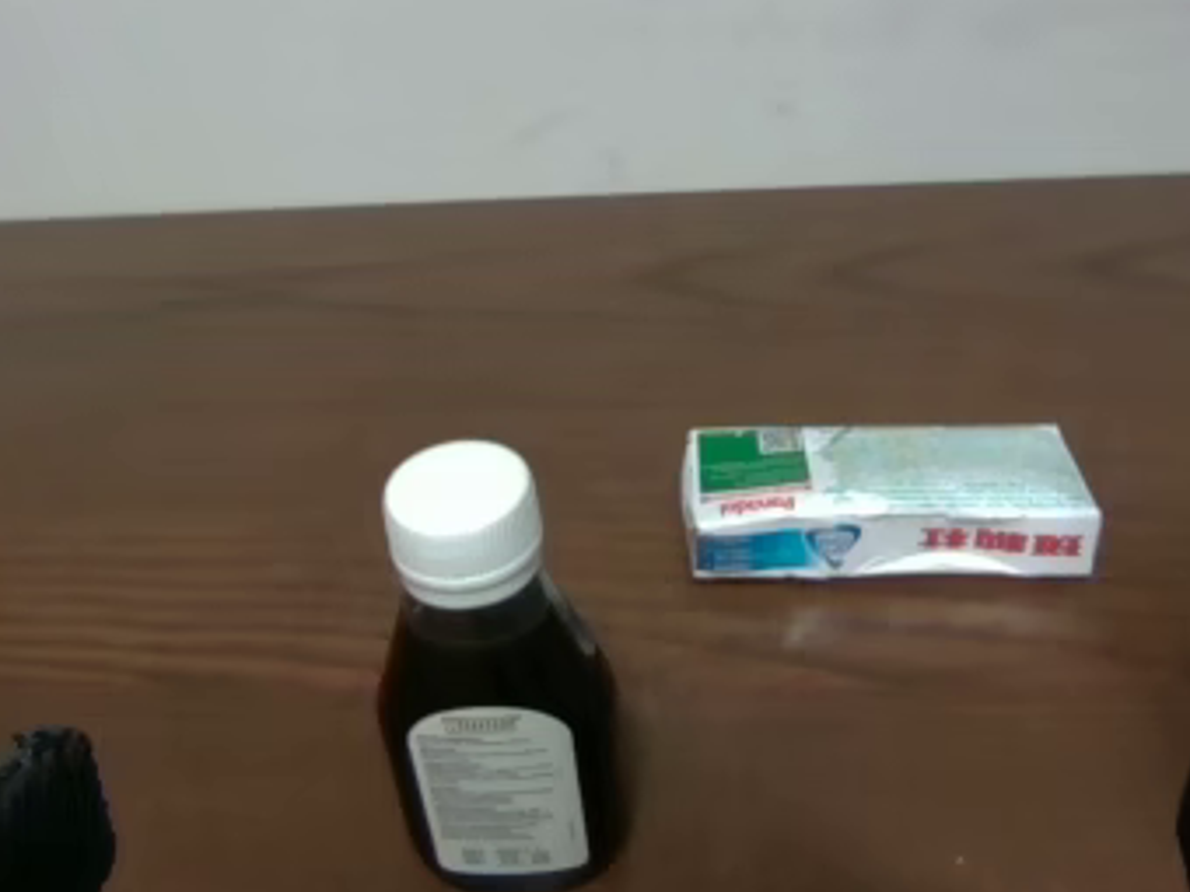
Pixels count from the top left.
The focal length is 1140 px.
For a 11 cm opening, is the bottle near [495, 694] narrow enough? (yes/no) Yes
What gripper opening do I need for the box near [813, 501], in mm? 46
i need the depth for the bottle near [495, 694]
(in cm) 23.2
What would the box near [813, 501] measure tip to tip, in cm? 11.9
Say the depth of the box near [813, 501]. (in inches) 13.2
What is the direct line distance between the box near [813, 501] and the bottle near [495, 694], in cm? 13.5
